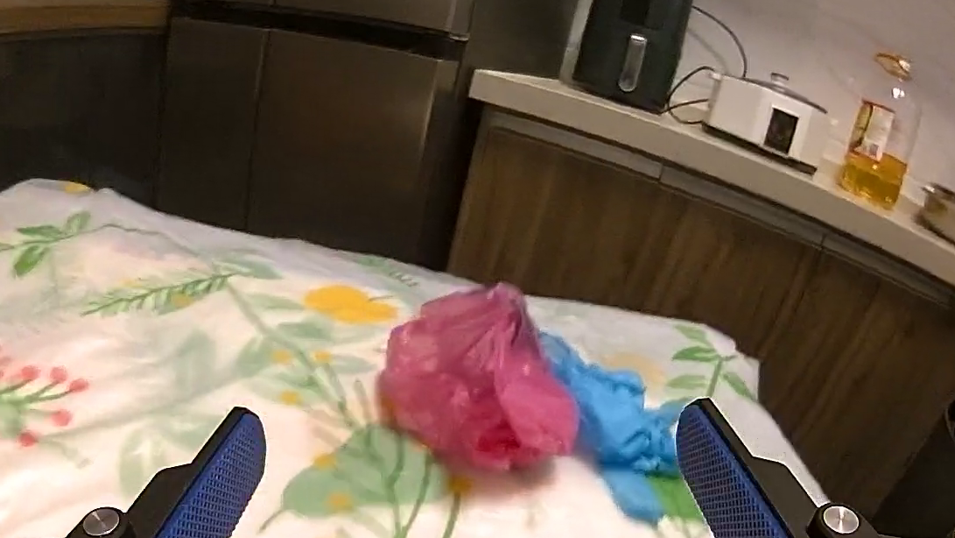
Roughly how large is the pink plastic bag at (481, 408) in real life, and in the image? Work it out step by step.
Physical span ≈ 8.7 cm
Edge pixels: (430, 301), (510, 468)
Span in pixels = sqrt((510 - 430)^2 + (468 - 301)^2) = 185 px
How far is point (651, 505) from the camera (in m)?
0.245
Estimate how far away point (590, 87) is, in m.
1.085
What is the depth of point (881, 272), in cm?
68.6
